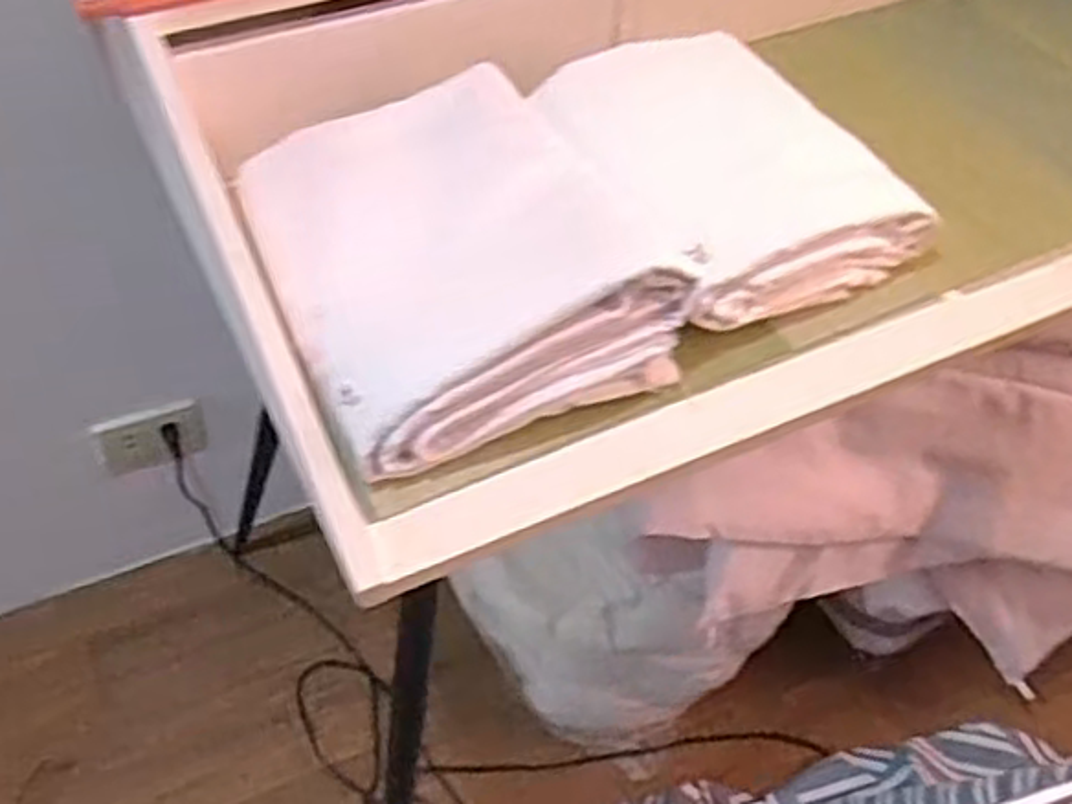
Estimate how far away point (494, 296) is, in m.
0.718
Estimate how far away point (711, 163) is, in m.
0.774
